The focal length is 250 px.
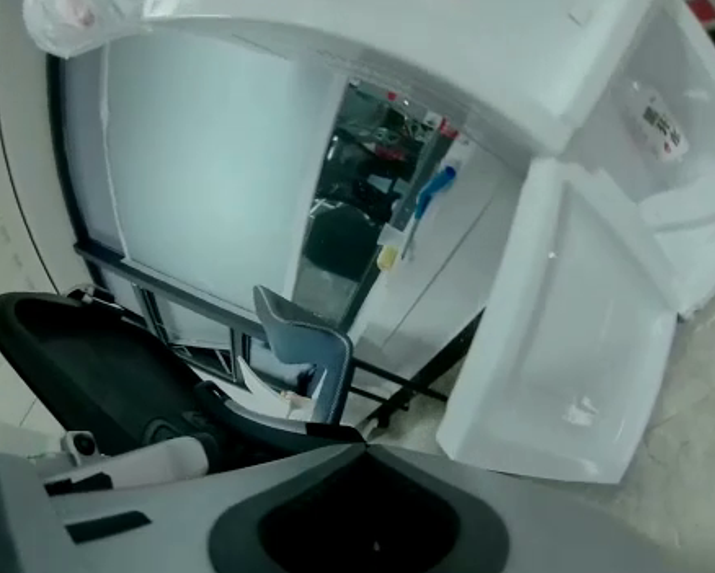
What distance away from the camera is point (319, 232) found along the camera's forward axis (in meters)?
1.206

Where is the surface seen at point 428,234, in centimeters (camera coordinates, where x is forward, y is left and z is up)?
(61.8, -17.9, 13.6)

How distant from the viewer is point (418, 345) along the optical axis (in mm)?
865

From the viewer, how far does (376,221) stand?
1.122m

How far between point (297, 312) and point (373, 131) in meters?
0.739

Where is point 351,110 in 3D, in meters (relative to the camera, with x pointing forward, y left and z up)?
(0.857, 0.027, 0.667)

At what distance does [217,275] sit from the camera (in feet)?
4.478

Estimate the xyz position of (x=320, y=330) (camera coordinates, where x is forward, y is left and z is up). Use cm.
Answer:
(78.7, 12.0, -14.1)

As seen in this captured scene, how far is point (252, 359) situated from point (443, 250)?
1898 millimetres

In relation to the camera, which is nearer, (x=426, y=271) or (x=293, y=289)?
(x=426, y=271)

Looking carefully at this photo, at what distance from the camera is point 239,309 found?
1.471 m

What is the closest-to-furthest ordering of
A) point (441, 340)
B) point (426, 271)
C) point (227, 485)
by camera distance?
point (227, 485), point (426, 271), point (441, 340)

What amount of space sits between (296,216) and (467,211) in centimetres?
75.2

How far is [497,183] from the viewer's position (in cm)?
50.1

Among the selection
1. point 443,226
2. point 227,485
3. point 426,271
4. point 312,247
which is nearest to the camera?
point 227,485

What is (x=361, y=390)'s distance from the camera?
111.8 centimetres

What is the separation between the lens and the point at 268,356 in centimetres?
192.5

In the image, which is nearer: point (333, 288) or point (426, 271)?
point (426, 271)

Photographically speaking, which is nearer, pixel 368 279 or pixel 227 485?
pixel 227 485

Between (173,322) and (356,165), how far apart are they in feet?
6.378

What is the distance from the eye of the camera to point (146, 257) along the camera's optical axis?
1.384 metres

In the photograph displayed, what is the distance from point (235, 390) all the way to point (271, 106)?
6.794 ft

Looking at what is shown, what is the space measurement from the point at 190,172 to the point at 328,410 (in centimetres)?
118.6
